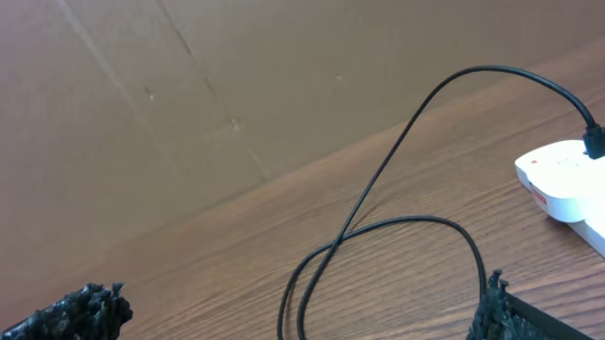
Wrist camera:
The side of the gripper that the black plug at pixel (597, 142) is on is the right.
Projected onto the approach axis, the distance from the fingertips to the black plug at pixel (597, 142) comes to 0.169 meters.
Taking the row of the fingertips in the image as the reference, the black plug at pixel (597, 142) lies above it.
